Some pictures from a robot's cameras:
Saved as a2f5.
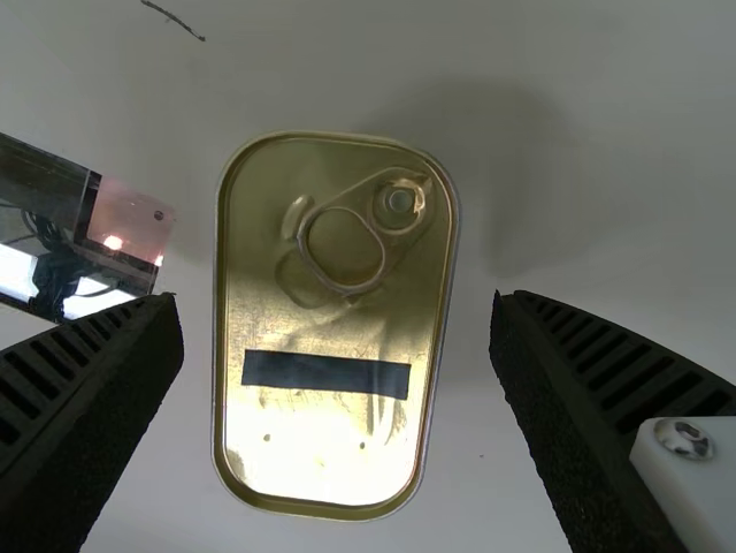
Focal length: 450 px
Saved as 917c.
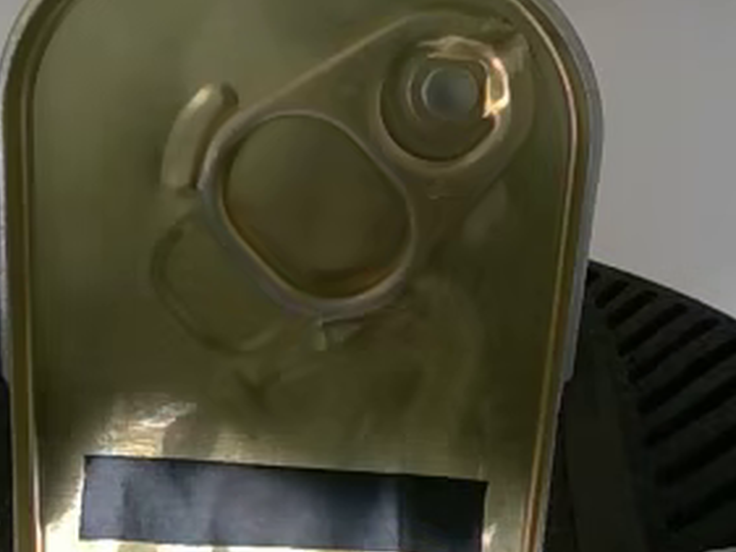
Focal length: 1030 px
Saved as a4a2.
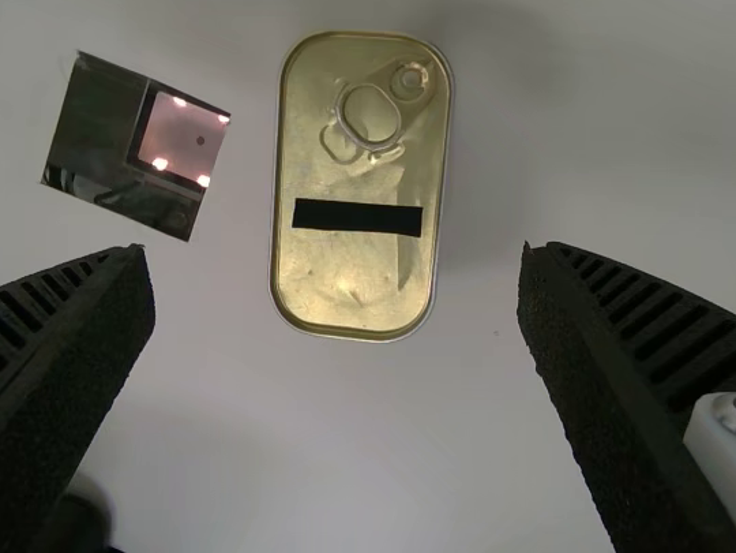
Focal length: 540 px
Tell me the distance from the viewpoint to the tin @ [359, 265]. About 0.179 m
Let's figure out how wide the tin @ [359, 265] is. About 0.055 m
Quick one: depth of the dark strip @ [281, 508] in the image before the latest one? About 0.099 m
